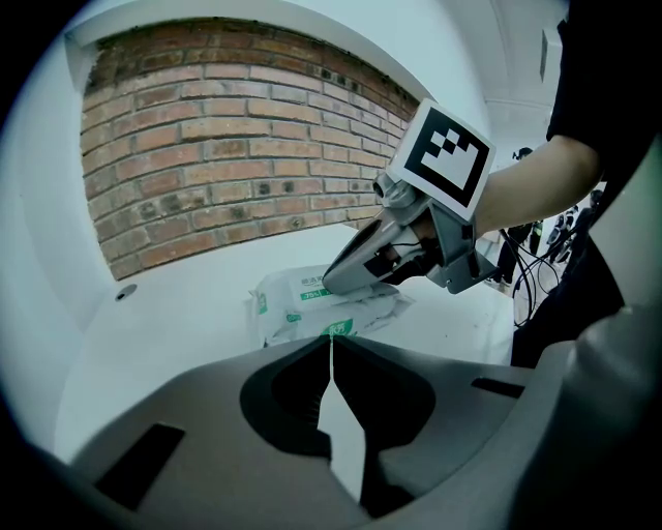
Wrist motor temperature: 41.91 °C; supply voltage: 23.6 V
closer to camera: the pack @ (295, 312) or the point at (454, 301)? Tell me briefly.
It looks like the pack @ (295, 312) is nearer.
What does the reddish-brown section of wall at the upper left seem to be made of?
It seems to be made of bricks.
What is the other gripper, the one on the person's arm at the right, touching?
It is touching a white plastic pack with green markings.
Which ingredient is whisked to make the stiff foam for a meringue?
Egg whites
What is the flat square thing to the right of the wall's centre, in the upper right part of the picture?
It is a black-and-white patterned marker.
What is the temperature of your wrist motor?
41.91 °C
Ranking the point at (254, 153) and the point at (212, 142) by distance from the camera, which comes out farther? Tell me briefly.
The point at (254, 153), it's more distant.
Looking at this photo, what's the depth of the point at (310, 165)? I need it in millimetres. Tell me briefly.
Roughly 469 millimeters.
